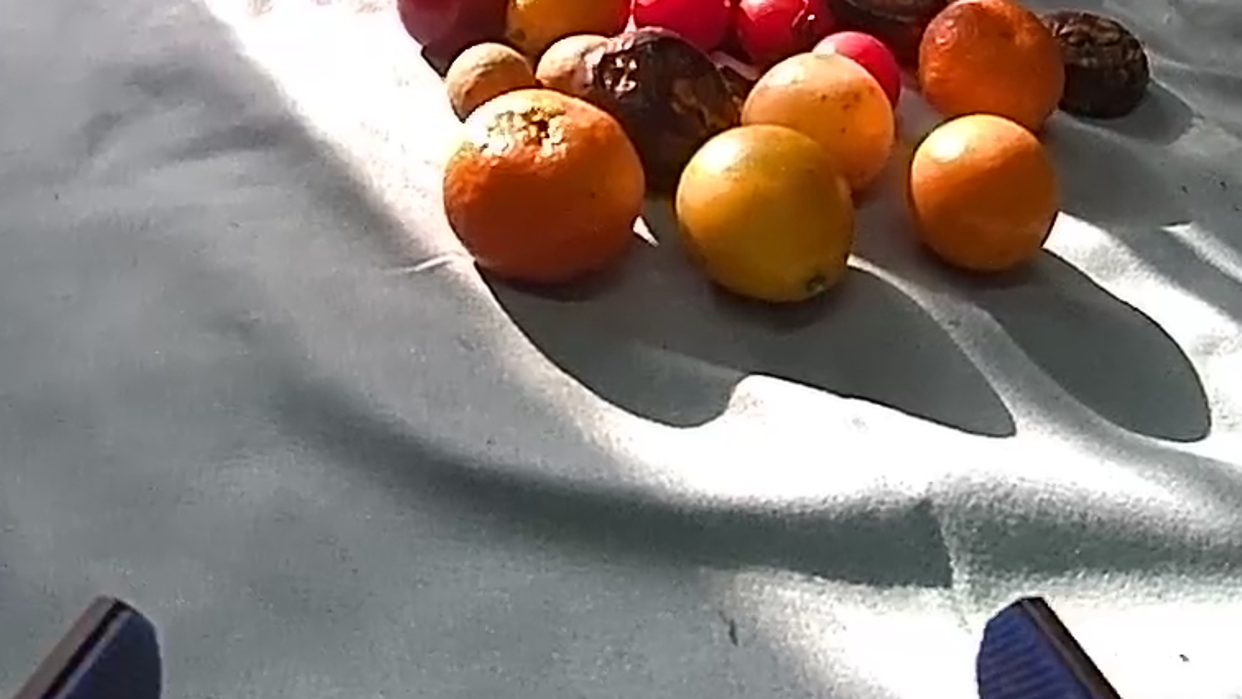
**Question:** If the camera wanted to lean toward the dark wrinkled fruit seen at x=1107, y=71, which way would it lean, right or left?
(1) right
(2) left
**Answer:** (1) right

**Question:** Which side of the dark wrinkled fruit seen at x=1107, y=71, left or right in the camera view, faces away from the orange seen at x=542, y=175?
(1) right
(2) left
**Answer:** (1) right

